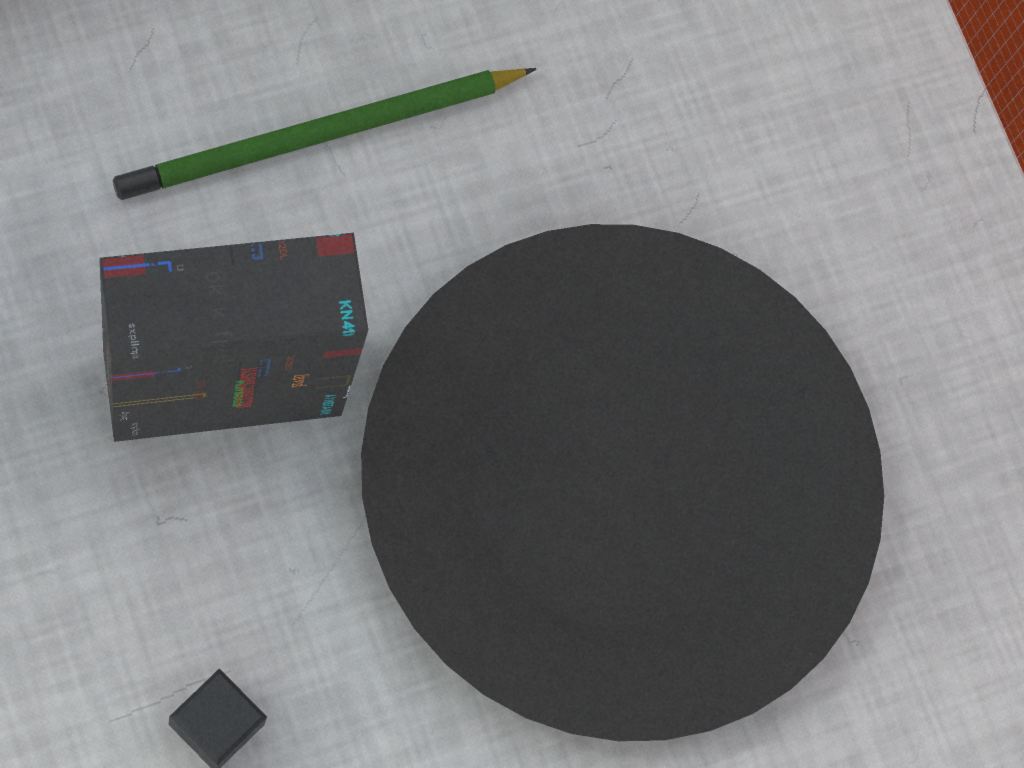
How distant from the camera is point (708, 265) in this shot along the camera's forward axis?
77.4cm

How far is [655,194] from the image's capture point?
0.794 metres

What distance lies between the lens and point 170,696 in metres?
0.722

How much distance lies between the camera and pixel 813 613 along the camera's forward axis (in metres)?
0.747

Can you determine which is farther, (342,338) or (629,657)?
(629,657)

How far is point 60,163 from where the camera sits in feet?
2.508

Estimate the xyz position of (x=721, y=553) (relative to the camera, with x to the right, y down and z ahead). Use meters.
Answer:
(0.068, 0.055, 0.757)

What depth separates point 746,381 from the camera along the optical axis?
0.772 metres

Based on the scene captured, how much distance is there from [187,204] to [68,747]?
0.180 m

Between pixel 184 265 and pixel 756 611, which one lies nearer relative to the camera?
pixel 184 265

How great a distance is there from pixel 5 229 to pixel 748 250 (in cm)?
24.6

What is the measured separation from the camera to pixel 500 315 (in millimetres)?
761

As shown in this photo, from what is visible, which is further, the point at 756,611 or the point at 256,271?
the point at 756,611

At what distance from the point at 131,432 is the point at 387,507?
83 mm

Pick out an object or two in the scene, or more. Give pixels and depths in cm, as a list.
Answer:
- plate [622,482]: 75.9 cm
- box [231,335]: 66.0 cm

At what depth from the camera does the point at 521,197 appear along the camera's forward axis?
2.578 ft

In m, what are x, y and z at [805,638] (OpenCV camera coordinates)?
(0.093, 0.081, 0.744)

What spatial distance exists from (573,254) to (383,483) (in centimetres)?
10.0
